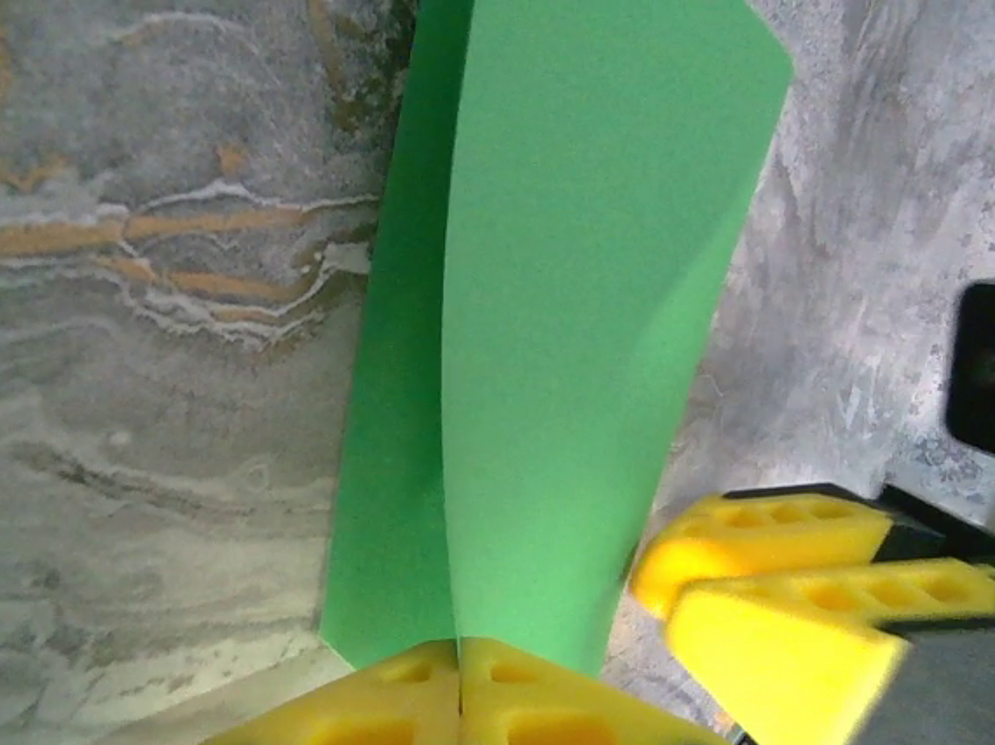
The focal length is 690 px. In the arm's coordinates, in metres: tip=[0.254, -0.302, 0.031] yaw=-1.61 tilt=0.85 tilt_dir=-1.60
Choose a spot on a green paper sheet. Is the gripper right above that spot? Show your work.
Green paper sheet: at (512, 423)
Spot straight below the gripper: (404, 644)
Offset right in the picture ≈ 0.030 m
Offset up in the picture ≈ 0.023 m
Picture right, in the arm's axes = (cos(yaw), sin(yaw)) = (cos(-1.61), sin(-1.61)) = (-0.039, -0.999)
Picture up, in the arm's axes = (-sin(yaw), cos(yaw)) = (0.999, -0.039)
Move = offset right * picture right + offset up * picture up = 0.030 * (-0.039, -0.999) + 0.023 * (0.999, -0.039) = (0.022, -0.031) m
Goal = tip + move = (0.254, -0.302) + (0.022, -0.031) = (0.276, -0.333) m
Length of the move = sqrt(0.022^2 + (-0.031)^2) = 0.038 m
Lined up (within 0.02 m)? 0.038 >= 0.02, so no
